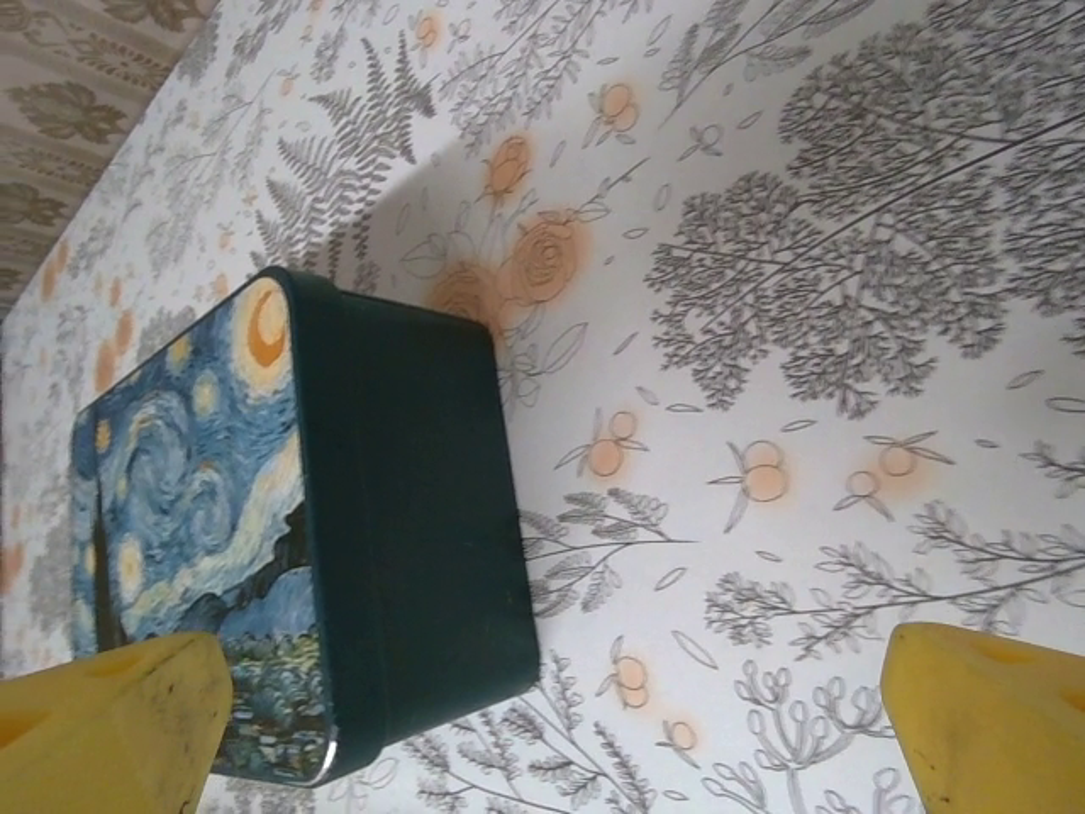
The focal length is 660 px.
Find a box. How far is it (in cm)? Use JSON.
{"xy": [339, 543], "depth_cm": 15.8}
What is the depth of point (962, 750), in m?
0.078
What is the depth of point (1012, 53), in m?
0.136
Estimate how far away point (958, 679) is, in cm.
7.8
